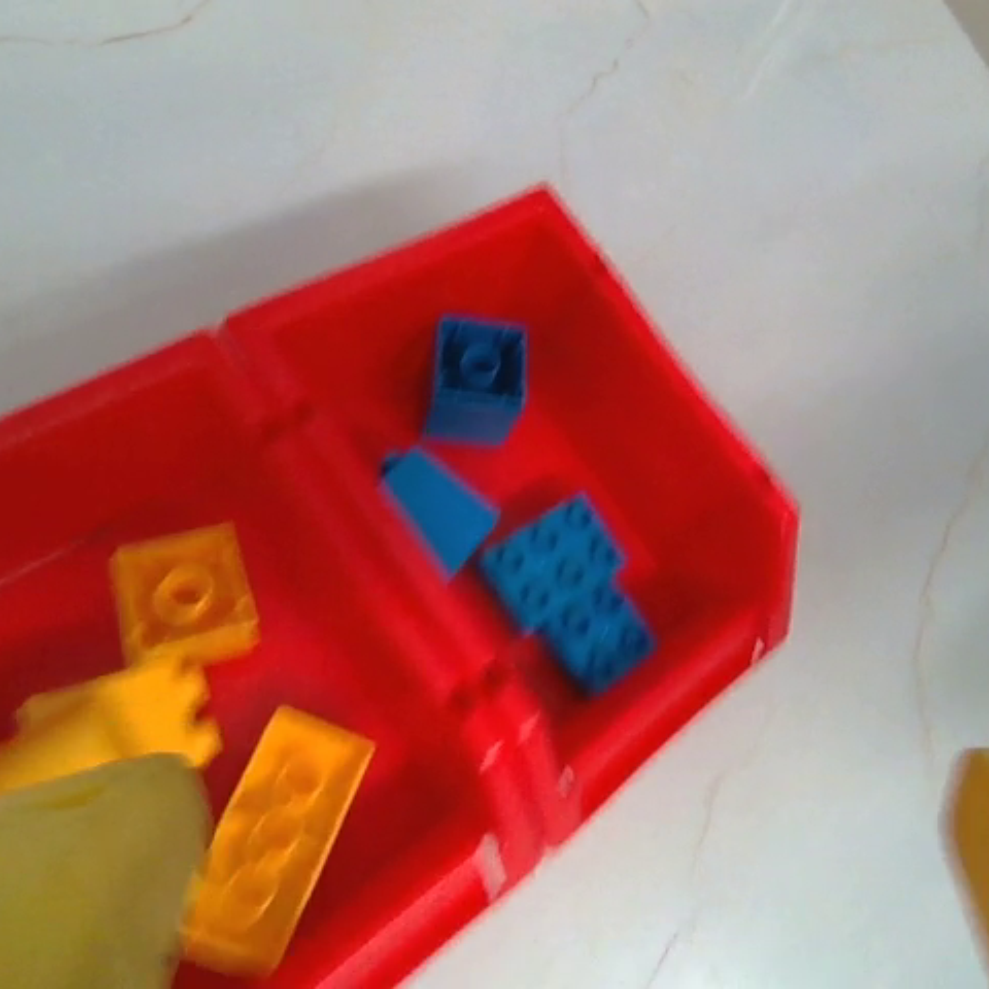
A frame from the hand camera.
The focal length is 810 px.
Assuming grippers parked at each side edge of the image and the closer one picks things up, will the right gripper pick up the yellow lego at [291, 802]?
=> no
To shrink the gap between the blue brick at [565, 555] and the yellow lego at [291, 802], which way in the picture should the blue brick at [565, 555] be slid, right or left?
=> left
